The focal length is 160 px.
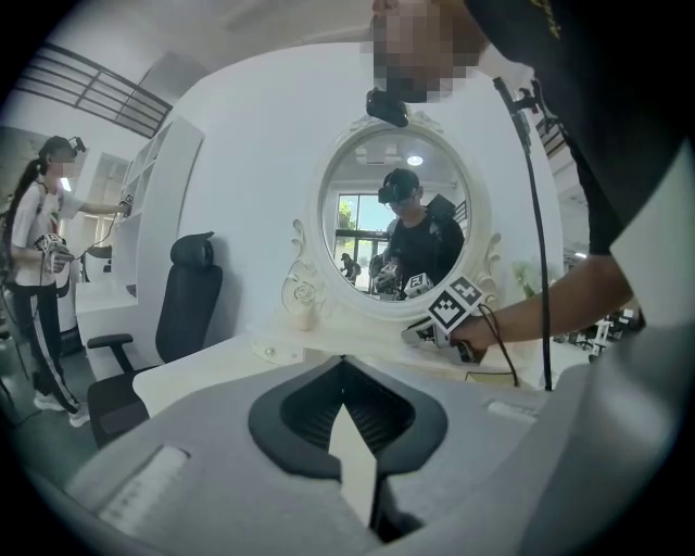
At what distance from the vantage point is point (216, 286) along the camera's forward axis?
51.3 centimetres

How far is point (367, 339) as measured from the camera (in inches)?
16.61

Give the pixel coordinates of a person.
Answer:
(42, 272)

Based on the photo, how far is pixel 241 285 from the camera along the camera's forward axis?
60.4 centimetres

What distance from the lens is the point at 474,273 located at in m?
0.379

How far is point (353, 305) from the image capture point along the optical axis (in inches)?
18.12

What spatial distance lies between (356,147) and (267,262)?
524 millimetres

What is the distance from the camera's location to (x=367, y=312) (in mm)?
450

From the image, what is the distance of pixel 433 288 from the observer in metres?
0.431

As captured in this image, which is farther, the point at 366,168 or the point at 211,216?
the point at 211,216

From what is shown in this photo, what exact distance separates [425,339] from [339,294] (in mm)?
256

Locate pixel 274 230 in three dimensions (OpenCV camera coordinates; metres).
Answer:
(-0.256, -0.165, 0.553)

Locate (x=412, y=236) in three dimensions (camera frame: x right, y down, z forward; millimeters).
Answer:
(202, -122, 466)

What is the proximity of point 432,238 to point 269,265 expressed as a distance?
1.803 ft

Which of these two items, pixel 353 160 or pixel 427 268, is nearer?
pixel 427 268

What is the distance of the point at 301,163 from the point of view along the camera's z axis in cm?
52.4

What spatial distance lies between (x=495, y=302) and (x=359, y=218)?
0.483 m

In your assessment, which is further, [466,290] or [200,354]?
[200,354]
